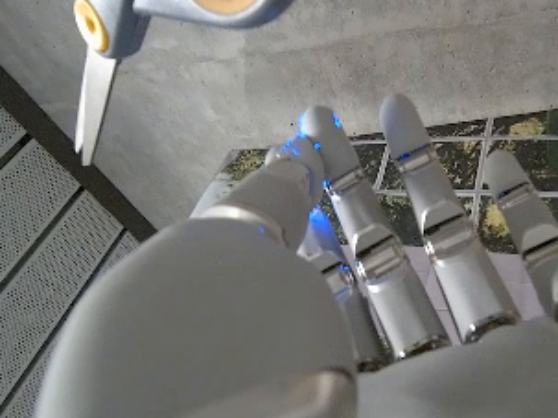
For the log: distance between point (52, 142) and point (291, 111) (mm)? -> 799 mm.
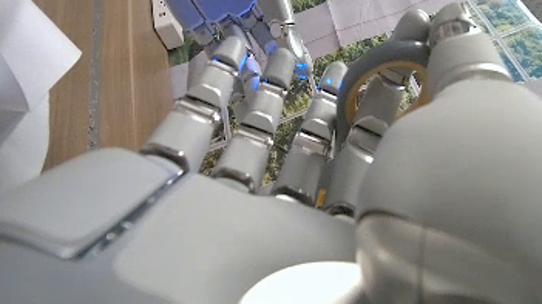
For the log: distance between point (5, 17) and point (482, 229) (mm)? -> 434 mm.
